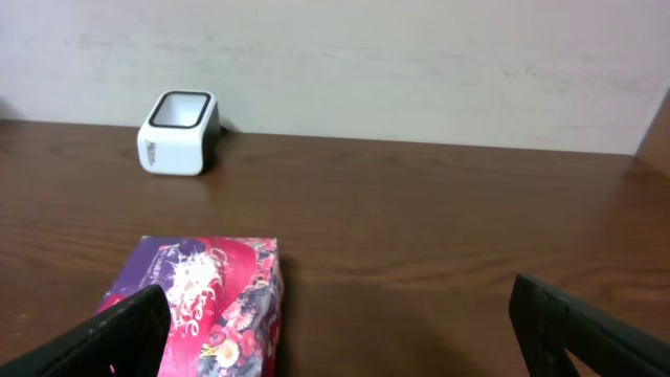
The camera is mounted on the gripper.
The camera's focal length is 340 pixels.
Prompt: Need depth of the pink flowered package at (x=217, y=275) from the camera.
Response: 237mm.

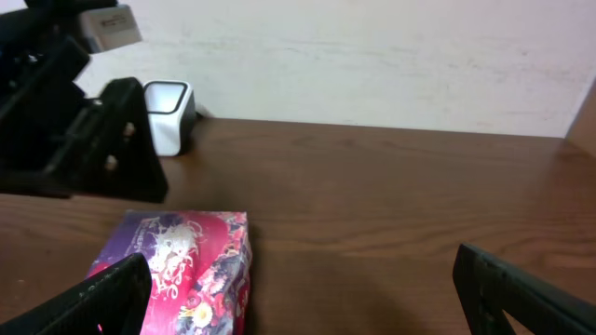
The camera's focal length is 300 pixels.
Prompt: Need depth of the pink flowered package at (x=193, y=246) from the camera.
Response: 236mm.

